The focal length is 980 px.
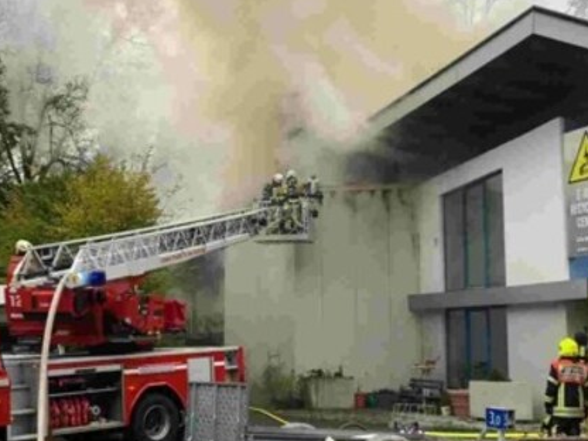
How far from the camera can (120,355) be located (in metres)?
13.0

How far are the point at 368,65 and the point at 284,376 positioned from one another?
6683mm

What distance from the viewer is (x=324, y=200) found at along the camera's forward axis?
21.1 meters

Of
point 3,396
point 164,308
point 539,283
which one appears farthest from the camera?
point 539,283

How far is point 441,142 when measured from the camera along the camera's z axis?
20.8 m

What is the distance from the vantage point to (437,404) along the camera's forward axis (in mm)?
18976

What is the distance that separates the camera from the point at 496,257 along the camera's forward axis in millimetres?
18566

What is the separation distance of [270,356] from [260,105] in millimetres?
5347

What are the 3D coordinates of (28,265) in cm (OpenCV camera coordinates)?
(-352, 59, 1275)

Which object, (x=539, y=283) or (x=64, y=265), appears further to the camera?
(x=539, y=283)

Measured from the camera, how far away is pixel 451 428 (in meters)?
14.9

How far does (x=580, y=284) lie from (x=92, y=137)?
18513 millimetres

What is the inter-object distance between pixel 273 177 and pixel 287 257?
9.41ft

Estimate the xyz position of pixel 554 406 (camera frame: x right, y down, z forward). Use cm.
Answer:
(280, 201, 1084)

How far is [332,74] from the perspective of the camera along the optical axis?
65.3 ft

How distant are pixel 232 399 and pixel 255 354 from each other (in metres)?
9.18

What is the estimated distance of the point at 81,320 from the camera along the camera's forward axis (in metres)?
12.9

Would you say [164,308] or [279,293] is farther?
[279,293]

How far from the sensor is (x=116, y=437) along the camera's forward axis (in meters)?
13.6

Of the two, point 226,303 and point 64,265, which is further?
point 226,303

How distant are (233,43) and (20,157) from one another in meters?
17.7

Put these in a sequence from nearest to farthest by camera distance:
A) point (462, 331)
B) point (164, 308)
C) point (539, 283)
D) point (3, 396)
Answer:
point (3, 396)
point (164, 308)
point (539, 283)
point (462, 331)

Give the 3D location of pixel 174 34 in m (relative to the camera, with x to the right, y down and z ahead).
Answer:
(-2.28, -3.56, 18.62)
